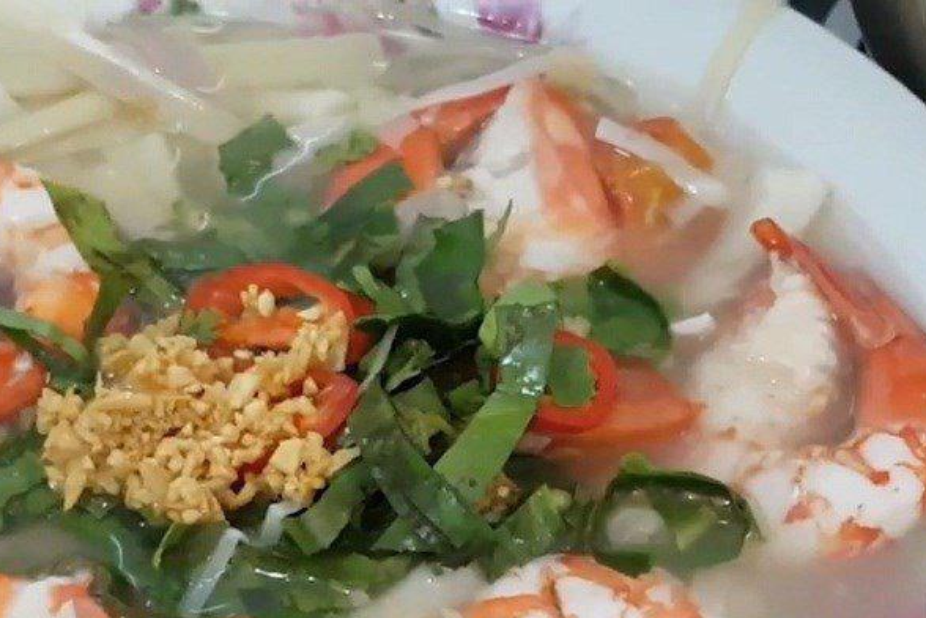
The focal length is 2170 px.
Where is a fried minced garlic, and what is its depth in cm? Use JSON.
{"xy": [196, 424], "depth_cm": 29.2}
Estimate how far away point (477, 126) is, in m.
0.359
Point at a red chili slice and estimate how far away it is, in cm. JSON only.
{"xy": [281, 289], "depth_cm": 31.9}
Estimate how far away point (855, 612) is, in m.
0.306
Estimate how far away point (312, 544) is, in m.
0.298
